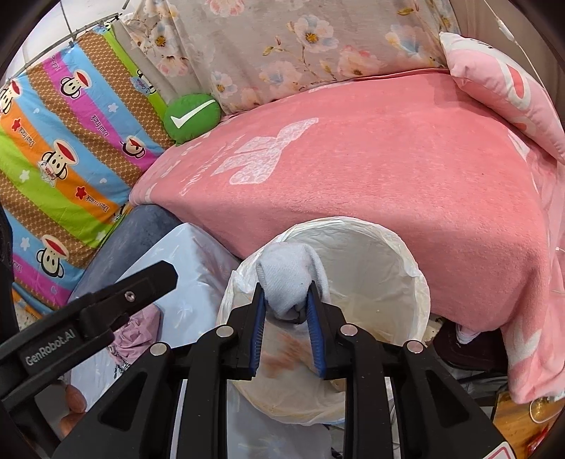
* **the white sock at pixel 286,279 z-depth (inches):** 4.3
* **the spot at 138,155 z-depth (inches):** 37.6
* **the spot at 325,239 z-depth (inches):** 12.4
